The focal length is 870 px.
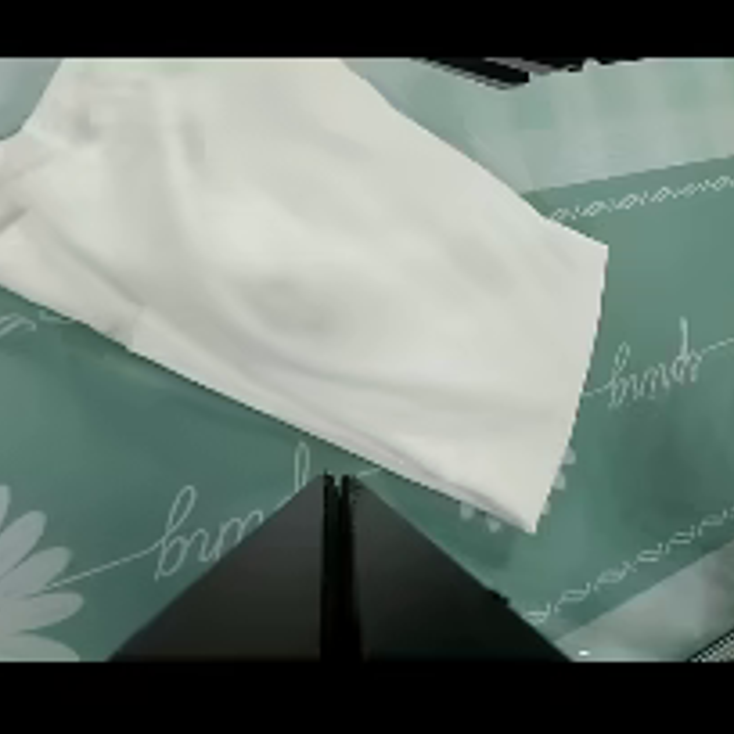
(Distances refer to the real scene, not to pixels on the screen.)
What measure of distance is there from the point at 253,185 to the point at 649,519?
1.095 feet

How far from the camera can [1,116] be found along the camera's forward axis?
1.266 ft

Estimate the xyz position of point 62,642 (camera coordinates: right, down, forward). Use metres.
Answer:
(-0.131, 0.119, 0.368)

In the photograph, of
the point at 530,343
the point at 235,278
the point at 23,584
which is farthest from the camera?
the point at 530,343

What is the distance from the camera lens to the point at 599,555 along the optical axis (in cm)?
53.9

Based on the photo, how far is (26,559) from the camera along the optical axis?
36.5 centimetres

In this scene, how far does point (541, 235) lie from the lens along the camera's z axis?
0.537 metres

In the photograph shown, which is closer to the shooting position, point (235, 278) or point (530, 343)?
point (235, 278)

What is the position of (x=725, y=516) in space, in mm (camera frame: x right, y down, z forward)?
(250, 105, 608)

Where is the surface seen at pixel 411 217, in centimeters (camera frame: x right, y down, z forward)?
(2.6, -8.5, 49.5)

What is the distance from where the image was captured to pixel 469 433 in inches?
19.51

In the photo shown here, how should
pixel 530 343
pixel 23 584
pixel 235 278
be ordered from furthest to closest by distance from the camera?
pixel 530 343
pixel 235 278
pixel 23 584

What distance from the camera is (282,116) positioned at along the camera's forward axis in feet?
1.513

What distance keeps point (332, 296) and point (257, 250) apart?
0.047m

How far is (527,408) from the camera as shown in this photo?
0.522 meters

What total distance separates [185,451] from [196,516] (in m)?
0.031

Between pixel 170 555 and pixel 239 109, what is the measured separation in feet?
0.749

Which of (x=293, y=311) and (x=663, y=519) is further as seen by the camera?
(x=663, y=519)

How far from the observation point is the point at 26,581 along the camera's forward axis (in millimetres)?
364

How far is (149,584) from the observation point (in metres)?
0.391

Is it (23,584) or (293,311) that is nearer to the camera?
(23,584)

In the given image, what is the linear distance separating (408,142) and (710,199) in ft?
0.881
